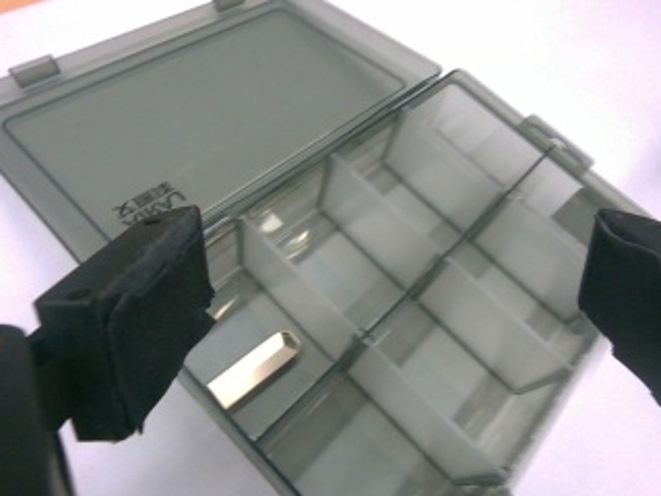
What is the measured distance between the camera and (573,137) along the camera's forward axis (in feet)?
0.936

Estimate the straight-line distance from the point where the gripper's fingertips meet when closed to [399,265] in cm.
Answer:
9.1

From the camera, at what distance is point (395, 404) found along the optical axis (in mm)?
166

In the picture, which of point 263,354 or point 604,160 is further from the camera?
point 604,160

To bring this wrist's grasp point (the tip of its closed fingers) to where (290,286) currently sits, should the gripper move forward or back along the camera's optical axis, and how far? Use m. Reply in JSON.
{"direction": "forward", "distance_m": 0.064}

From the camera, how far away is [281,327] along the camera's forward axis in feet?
0.630

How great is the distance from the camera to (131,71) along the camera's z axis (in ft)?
0.800

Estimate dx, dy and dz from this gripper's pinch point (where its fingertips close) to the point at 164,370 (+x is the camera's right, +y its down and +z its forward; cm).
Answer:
(-4.8, 2.0, -2.9)

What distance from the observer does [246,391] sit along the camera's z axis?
0.175 meters

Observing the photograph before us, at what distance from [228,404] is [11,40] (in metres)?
0.229

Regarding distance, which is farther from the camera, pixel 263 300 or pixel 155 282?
pixel 263 300

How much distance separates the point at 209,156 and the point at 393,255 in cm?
10.0

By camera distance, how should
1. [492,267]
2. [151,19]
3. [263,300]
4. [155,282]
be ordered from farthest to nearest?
[151,19]
[492,267]
[263,300]
[155,282]

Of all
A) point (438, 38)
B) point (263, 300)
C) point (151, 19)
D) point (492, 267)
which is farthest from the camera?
point (438, 38)

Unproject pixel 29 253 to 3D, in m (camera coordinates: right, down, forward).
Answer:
(-0.124, 0.002, 0.194)

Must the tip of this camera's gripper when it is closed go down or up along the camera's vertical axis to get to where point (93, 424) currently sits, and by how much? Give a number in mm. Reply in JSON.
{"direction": "down", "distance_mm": 25}

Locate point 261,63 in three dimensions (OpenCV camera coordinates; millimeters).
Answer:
(-40, -108, 264)

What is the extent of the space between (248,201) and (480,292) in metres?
0.096

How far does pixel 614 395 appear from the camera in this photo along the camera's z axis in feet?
0.656

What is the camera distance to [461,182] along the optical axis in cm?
21.1

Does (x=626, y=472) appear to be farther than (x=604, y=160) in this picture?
No

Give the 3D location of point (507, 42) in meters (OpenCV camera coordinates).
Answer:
(0.133, -0.155, 0.327)

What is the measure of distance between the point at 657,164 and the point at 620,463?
0.205m

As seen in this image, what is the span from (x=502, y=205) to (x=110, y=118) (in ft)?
0.629

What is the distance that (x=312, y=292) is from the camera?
162 mm

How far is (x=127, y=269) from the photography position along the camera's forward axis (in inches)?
2.88

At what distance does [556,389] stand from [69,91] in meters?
0.257
